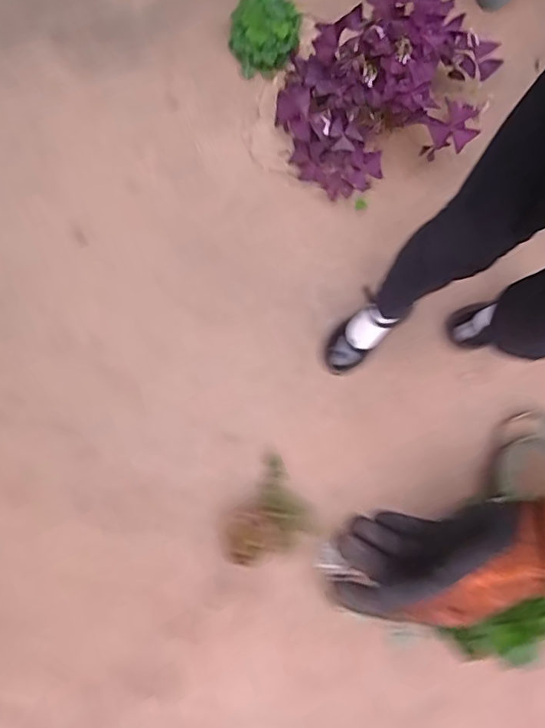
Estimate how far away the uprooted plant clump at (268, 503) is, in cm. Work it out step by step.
Endpoints: (226, 553), (308, 506)
Physical size ≈ 19.9 cm
Size in the image = √((308 − 226)² + (553 − 506)²) = 95 px
Focal length ≈ 530 px
Distance from the camera = focal length × physical size ÷ size in the image = 530 × 19.9 ÷ 95 = 111.0 cm
